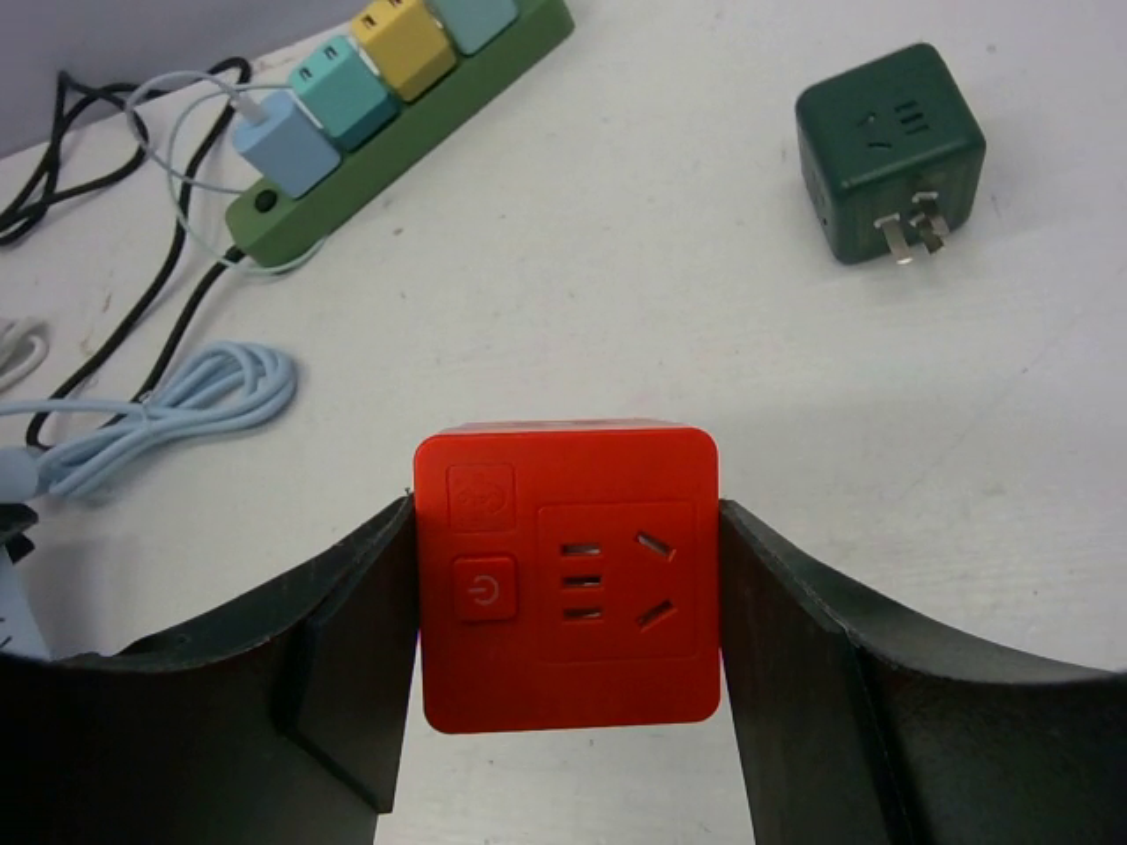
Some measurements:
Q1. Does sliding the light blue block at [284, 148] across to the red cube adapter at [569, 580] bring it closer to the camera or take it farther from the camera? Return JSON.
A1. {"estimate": "closer"}

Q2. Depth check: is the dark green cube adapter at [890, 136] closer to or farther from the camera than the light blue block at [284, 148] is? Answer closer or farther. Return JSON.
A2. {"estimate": "closer"}

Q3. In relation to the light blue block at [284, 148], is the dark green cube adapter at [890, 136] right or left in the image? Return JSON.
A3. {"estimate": "right"}

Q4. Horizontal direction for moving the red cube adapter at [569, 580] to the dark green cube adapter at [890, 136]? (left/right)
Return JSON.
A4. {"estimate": "right"}

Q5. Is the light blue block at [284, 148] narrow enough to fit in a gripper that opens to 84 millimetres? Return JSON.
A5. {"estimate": true}

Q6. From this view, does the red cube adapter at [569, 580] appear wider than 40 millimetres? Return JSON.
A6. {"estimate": true}

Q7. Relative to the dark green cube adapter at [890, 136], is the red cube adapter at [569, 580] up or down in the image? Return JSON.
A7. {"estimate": "down"}

